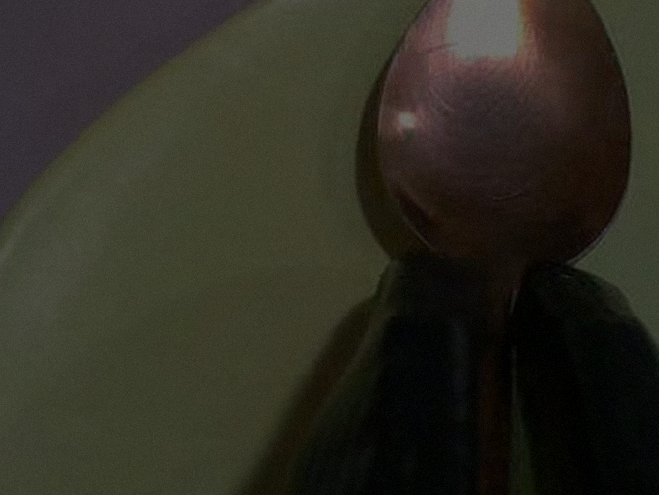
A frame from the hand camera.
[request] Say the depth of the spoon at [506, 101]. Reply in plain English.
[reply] It's 10.6 cm away.
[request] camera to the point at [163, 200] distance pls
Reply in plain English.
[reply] It's 11.2 cm away.
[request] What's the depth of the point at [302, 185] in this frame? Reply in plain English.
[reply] Roughly 11.3 cm from the viewpoint.
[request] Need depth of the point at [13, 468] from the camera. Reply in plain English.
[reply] Its depth is about 10.4 cm.
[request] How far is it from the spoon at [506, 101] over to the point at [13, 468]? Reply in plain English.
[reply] It comes to 8.4 cm.
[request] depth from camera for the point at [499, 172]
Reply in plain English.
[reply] The depth is 10.4 cm.
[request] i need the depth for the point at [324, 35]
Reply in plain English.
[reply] I'd say 11.8 cm.
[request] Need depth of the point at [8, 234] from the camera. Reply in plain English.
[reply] Roughly 11.4 cm from the viewpoint.
